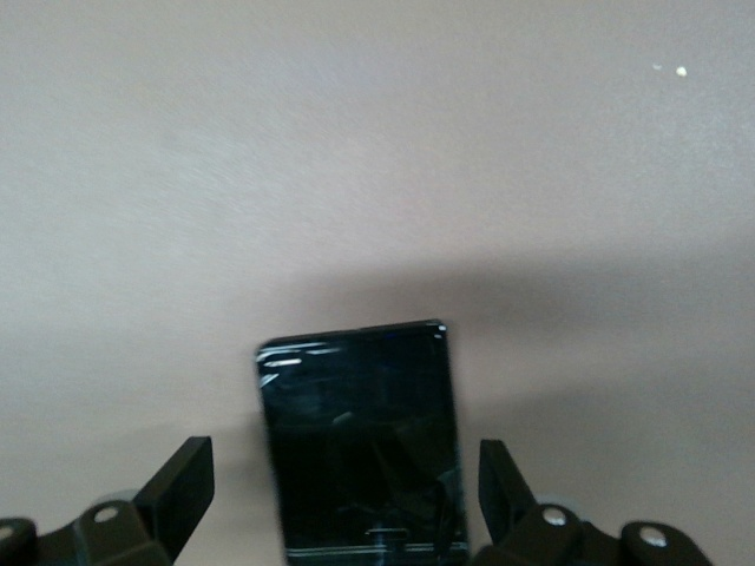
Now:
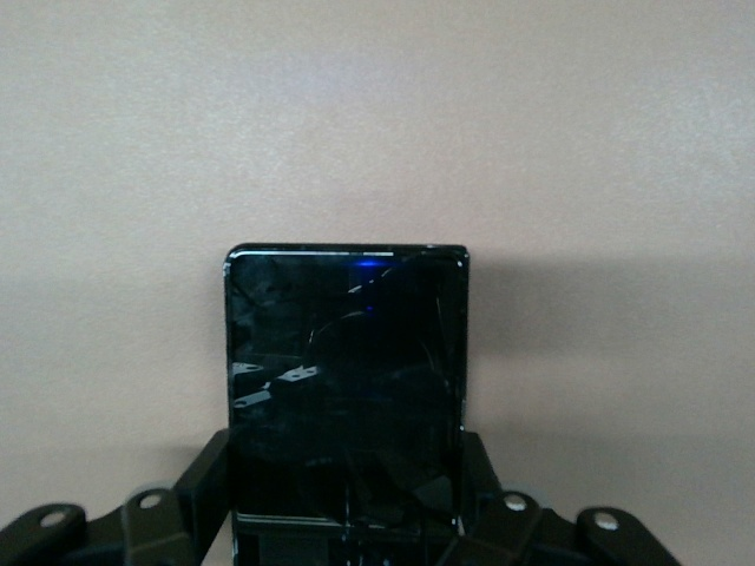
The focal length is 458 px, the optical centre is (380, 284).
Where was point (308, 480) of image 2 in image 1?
[348, 524]
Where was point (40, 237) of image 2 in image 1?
[121, 349]
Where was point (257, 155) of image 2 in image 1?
[281, 267]
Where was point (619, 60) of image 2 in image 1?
[562, 159]
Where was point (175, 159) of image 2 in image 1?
[218, 278]
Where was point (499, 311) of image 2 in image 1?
[489, 370]
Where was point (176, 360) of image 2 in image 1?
[233, 435]
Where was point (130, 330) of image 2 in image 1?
[195, 415]
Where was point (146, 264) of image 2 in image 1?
[203, 362]
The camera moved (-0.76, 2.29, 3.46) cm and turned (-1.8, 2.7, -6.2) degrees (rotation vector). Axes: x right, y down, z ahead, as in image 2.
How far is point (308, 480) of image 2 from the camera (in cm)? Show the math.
In image 1: (348, 524)
Lens distortion: small
Without the rotation = (348, 524) rotated by (1.8, -2.7, 6.2) degrees = (302, 501)
Parallax in y = 501 - 480 = 21 px
Pixels from centre = 501 - 284 = 217 px
Depth = (focal length * move down - pixels from centre * move ahead) / parallax = (458 * 2.29 - 217 * 3.46) / 21 = (1048.82 - 750.82) / 21 = 298 / 21 = 14.2 cm
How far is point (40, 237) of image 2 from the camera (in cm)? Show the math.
In image 1: (121, 349)
Lens distortion: small
Without the rotation = (121, 349) rotated by (1.8, -2.7, 6.2) degrees = (88, 306)
Parallax in y = 306 - 237 = 69 px
Pixels from centre = 306 - 284 = 22 px
Depth = (focal length * move down - pixels from centre * move ahead) / parallax = (458 * 2.29 - 22 * 3.46) / 69 = (1048.82 - 76.12) / 69 = 972.7 / 69 = 14.1 cm
